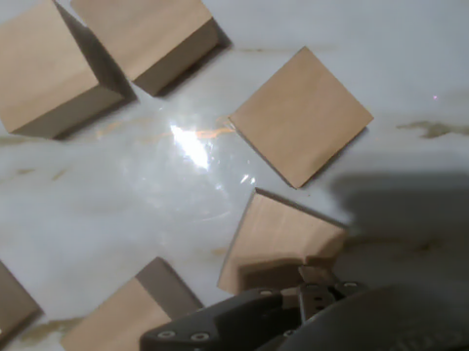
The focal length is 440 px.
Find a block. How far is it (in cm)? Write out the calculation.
Pixel: (302, 117)
Opposite edges: (261, 155), (339, 82)
Span in pixels = sqrt((339 - 261)**2 + (155 - 82)**2) = 107 px
Physical span ~ 6.0 cm
Depth = focal length * physical span / span in pixels = 440 * 6.0 / 107 = 24.7 cm
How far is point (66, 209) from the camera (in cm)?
31.6
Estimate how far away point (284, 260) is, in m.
0.253
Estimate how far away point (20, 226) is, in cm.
31.7
